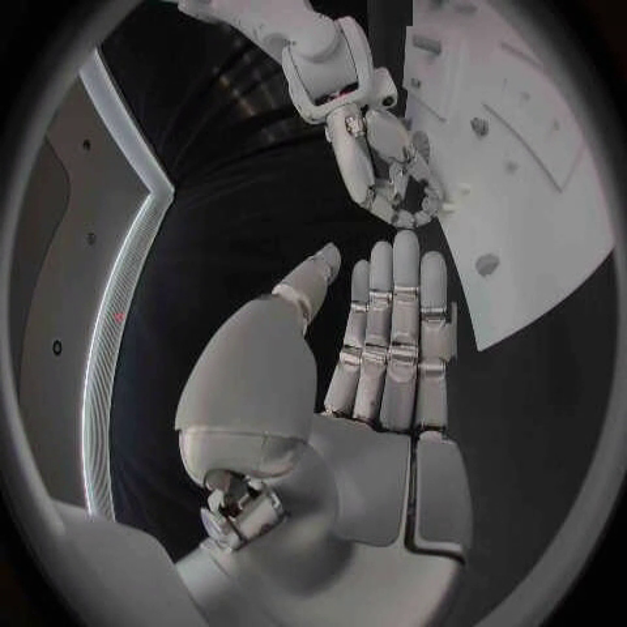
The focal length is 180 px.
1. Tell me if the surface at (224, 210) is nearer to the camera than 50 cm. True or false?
False
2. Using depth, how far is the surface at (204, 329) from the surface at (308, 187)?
Around 88.4 cm
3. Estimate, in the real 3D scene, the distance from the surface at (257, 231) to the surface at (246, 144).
Around 99.7 cm
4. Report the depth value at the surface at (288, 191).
Around 102.6 cm
